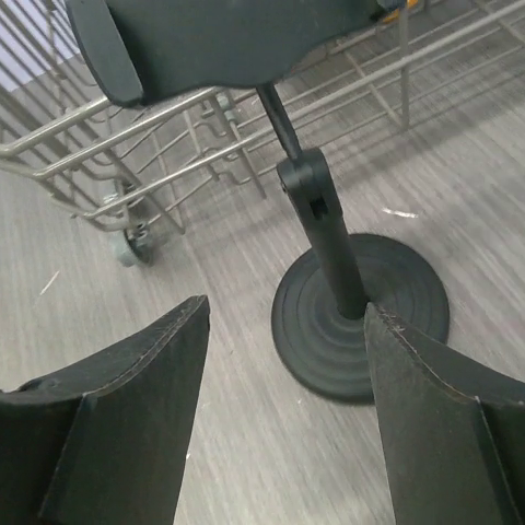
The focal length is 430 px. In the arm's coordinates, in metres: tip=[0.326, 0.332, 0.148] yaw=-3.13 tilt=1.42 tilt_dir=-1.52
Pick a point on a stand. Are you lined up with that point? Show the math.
Stand: at (348, 270)
Where the gripper would land if lowered straight down: (333, 395)
Gap right in the picture ≈ 0.018 m
Gap up in the picture ≈ 0.042 m
Picture right, in the arm's axes = (cos(yaw), sin(yaw)) = (cos(-3.13), sin(-3.13)) = (-1.000, -0.012)
Picture up, in the arm's axes = (-sin(yaw), cos(yaw)) = (0.012, -1.000)
Move = gap right * picture right + gap up * picture up = 0.018 * (-1.000, -0.012) + 0.042 * (0.012, -1.000) = (-0.017, -0.042) m
New position = tip + move = (0.326, 0.332) + (-0.017, -0.042) = (0.309, 0.290) m
Distance to move = sqrt((-0.017)^2 + (-0.042)^2) = 0.045 m
Lined up (within 0.02 m)? 0.045 >= 0.02, so no
